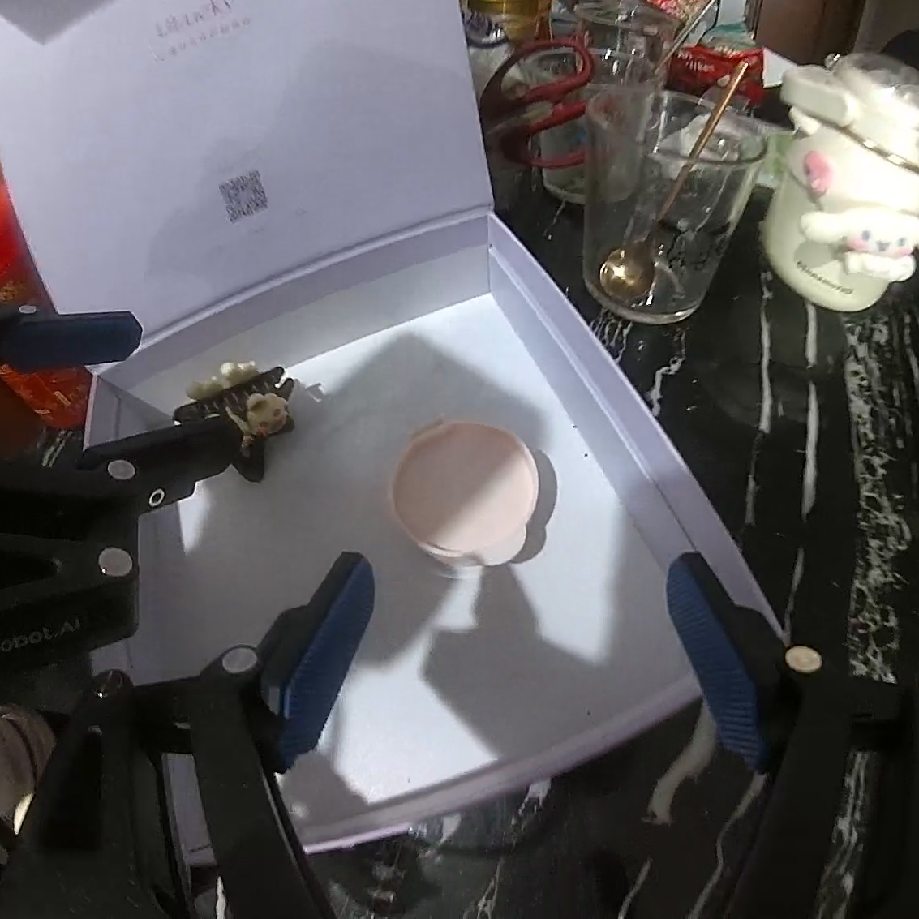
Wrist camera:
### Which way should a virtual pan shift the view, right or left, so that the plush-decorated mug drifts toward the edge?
left

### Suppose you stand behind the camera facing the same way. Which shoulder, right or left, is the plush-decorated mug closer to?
right

